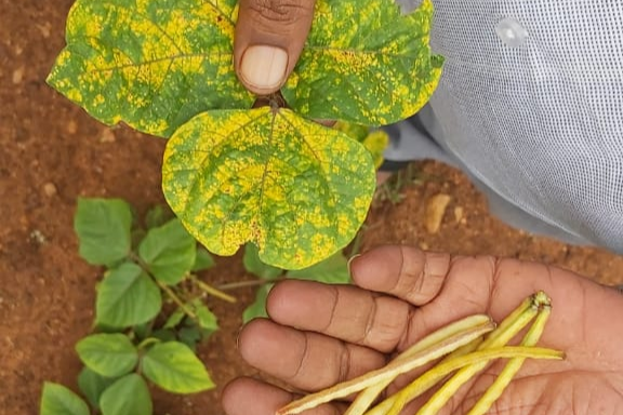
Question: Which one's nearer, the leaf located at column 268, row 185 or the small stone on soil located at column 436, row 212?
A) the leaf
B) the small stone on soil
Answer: A) the leaf

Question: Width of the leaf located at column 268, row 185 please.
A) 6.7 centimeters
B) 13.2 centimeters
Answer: A) 6.7 centimeters

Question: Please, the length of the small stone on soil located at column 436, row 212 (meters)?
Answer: 0.025 meters

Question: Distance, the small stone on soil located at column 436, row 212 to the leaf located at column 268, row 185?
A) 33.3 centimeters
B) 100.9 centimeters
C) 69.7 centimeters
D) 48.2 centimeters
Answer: A) 33.3 centimeters

